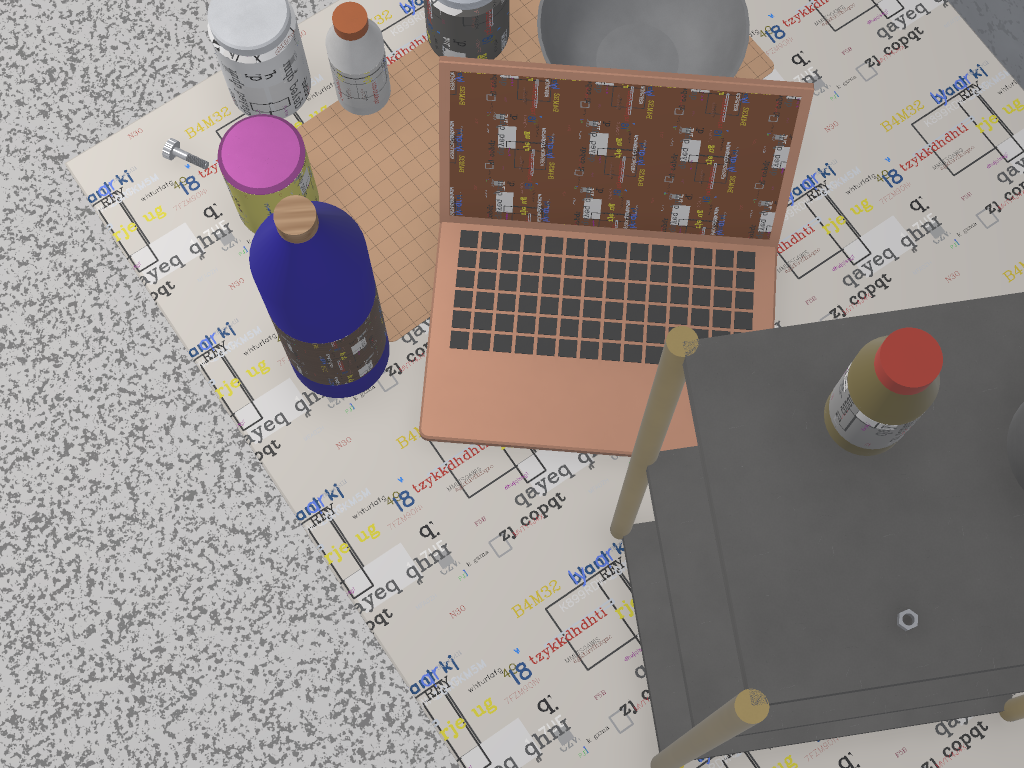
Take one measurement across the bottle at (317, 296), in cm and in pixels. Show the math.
Actual size ≈ 8.4 cm
Endpoints: (269, 313), (374, 278)
Apparent size = sqrt((374 - 269)^2 + (313 - 278)^2) = 111 px
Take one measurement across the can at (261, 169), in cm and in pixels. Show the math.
Actual size ≈ 7.2 cm
Endpoints: (227, 185), (306, 151)
Apparent size = sqrt((306 - 227)^2 + (185 - 151)^2) = 86 px
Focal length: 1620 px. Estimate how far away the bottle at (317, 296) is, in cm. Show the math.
Depth = focal length * actual size / apparent size = 1620 * 8.4 / 111 = 122.6 cm
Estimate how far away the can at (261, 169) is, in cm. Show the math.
Depth = focal length * actual size / apparent size = 1620 * 7.2 / 86 = 135.6 cm
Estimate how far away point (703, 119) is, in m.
1.333
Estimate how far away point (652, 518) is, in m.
1.388
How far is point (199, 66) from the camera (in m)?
2.232
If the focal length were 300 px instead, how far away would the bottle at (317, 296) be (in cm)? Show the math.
Depth = focal length * actual size / apparent size = 300 * 8.4 / 111 = 22.7 cm
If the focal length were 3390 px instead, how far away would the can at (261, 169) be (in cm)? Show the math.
Depth = focal length * actual size / apparent size = 3390 * 7.2 / 86 = 283.8 cm
